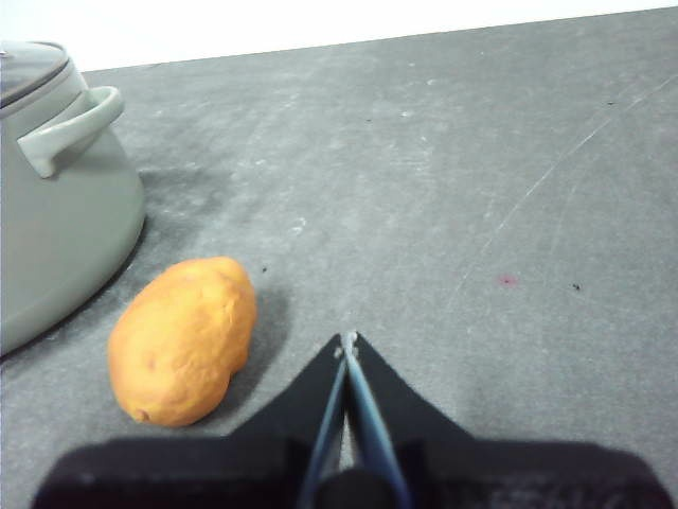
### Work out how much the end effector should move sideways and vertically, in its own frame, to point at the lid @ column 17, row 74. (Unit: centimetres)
18.7 centimetres left / 6.9 centimetres up

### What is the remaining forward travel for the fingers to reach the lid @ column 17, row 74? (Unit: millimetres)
about 175 millimetres

